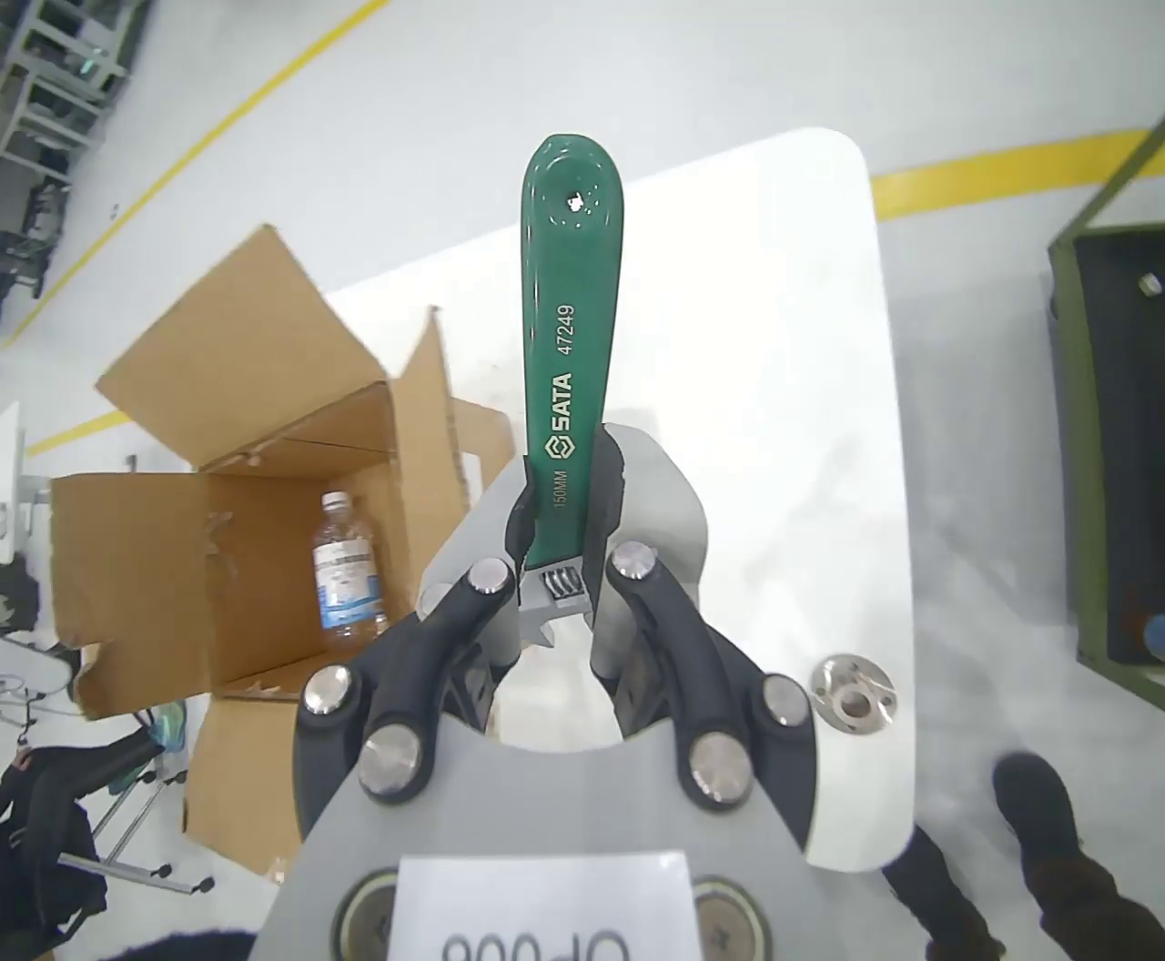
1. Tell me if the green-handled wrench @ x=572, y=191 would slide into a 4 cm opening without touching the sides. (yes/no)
Yes
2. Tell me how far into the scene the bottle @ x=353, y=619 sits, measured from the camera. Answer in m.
Roughly 0.472 m from the viewpoint.
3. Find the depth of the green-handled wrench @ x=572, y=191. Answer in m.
Looks like 0.094 m.
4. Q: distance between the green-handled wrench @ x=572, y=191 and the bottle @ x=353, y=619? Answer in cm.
49.8 cm or so.
